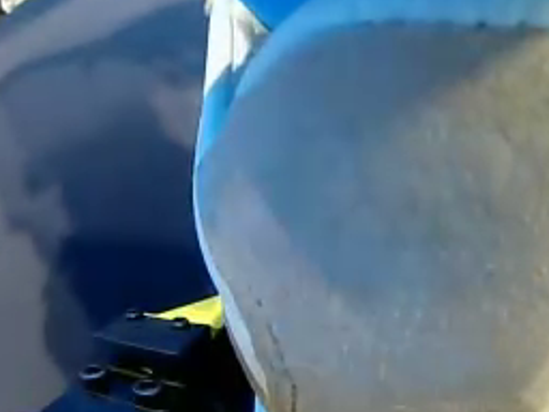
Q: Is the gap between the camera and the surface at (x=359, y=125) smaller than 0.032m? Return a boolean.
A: false
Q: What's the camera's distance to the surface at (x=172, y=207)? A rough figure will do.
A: The depth is 19cm.
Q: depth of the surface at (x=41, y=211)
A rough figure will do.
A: Maybe 20cm.
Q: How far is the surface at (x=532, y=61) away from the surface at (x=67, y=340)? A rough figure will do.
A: About 17cm, straight-line.
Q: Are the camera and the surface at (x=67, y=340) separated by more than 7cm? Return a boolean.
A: true
